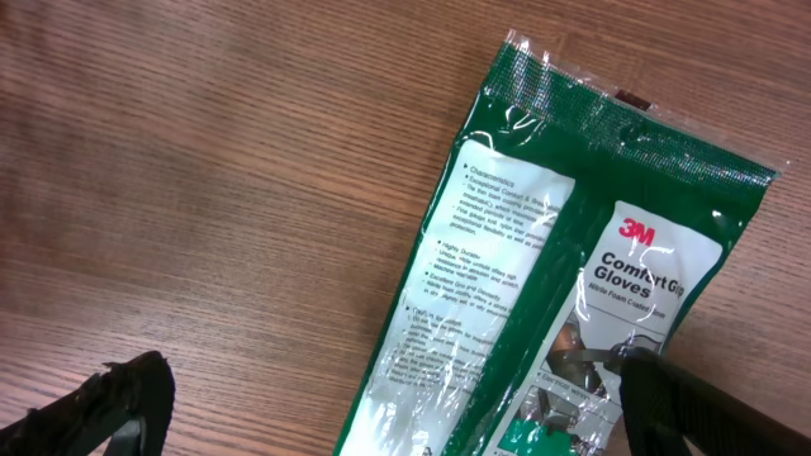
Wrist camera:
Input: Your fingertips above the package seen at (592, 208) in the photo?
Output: No.
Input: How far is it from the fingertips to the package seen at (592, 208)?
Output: 12.2 centimeters from the fingertips.
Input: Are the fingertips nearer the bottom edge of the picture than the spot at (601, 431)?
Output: No.
